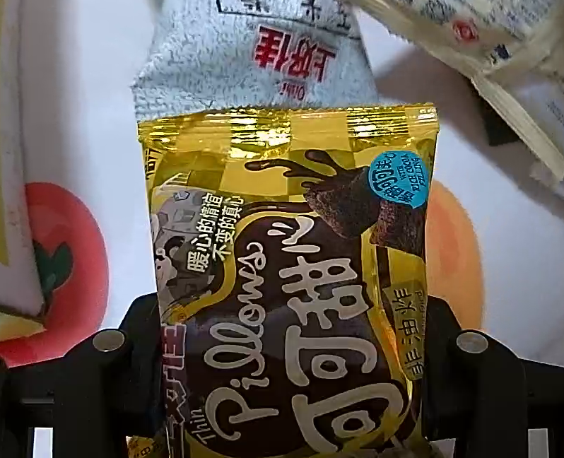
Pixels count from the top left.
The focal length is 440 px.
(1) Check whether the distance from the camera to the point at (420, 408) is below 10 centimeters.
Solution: yes
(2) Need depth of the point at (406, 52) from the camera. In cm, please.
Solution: roughly 20.4 centimeters
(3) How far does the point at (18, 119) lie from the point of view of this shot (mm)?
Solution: roughly 173 millimeters
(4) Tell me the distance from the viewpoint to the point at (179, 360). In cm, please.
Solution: roughly 7.6 centimeters
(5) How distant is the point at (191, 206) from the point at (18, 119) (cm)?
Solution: roughly 14.7 centimeters
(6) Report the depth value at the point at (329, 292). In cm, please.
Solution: roughly 7.8 centimeters
